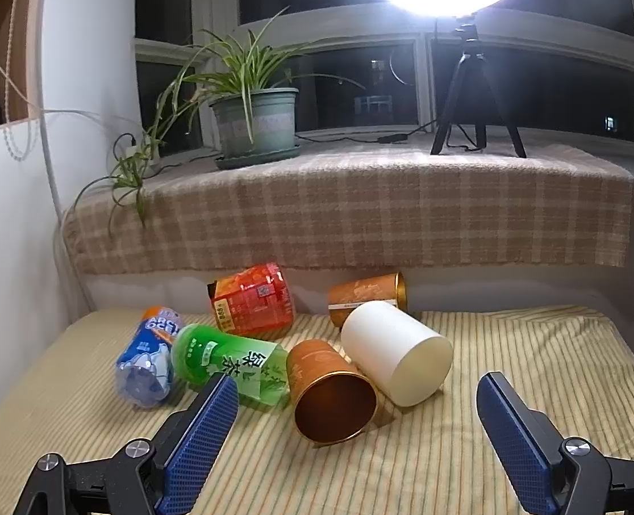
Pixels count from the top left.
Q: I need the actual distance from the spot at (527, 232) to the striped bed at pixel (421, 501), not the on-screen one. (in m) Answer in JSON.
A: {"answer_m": 0.325}
